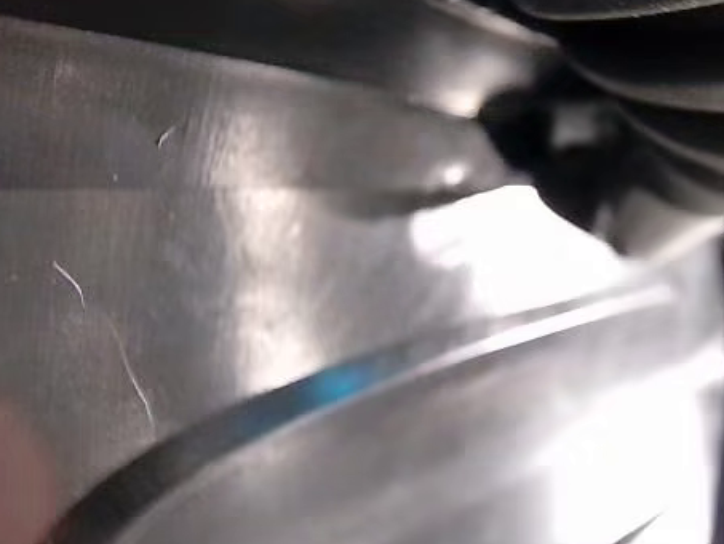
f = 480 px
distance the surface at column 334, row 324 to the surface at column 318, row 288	10mm
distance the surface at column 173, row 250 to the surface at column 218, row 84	31mm
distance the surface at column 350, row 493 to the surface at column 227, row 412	37mm
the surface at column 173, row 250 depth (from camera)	93mm
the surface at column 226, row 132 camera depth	89mm
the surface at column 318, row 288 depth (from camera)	107mm
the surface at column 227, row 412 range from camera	103mm
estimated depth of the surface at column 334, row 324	111mm
